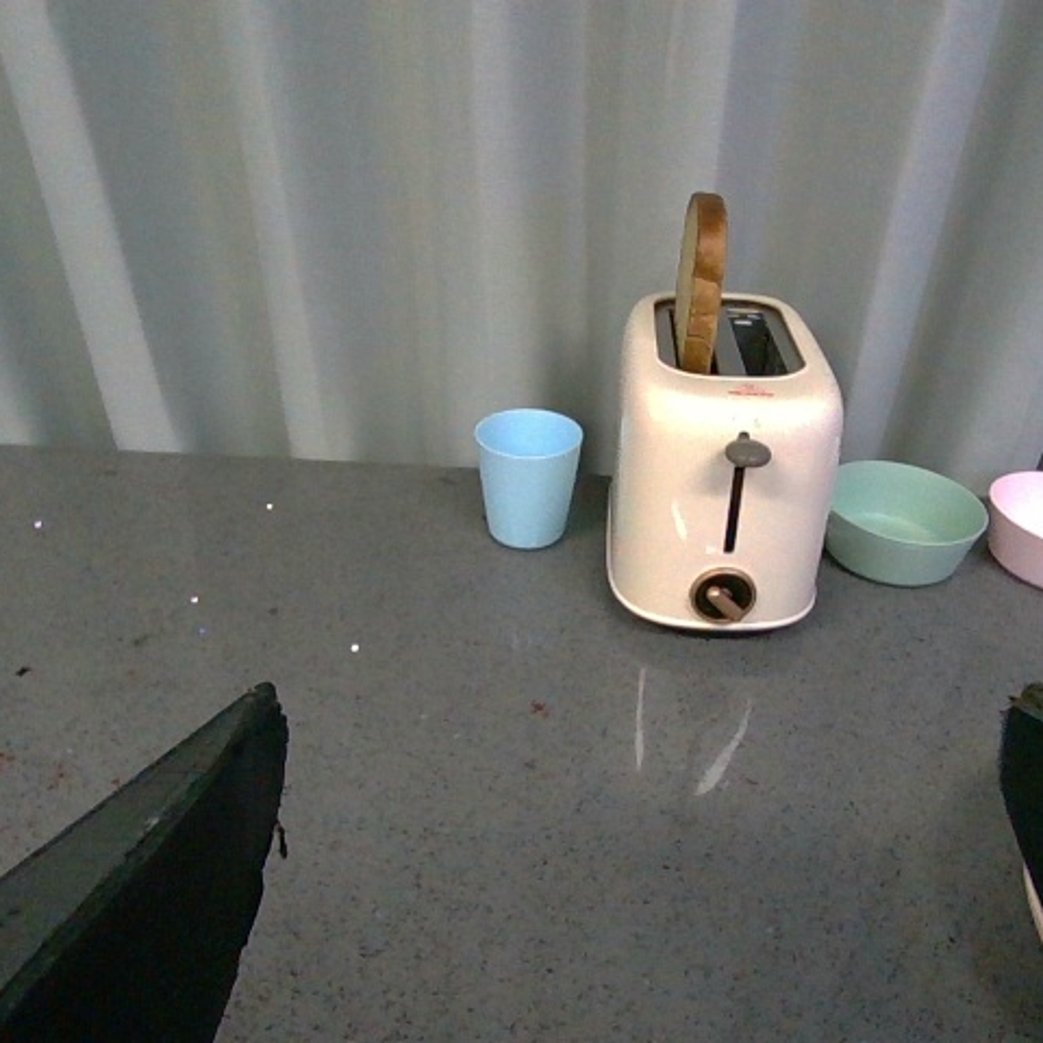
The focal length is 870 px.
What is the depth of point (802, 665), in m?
0.542
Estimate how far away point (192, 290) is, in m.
0.702
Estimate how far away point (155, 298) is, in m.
0.681
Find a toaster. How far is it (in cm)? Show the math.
Position in the image: (724, 476)
Endpoints: (618, 452), (834, 472)
Size in pixels = sqrt((834 - 618)^2 + (472 - 452)^2) = 217 px
Real size: about 12.7 cm
Distance = focal length * real size / size in pixels = 870 * 12.7 / 217 = 50.9 cm
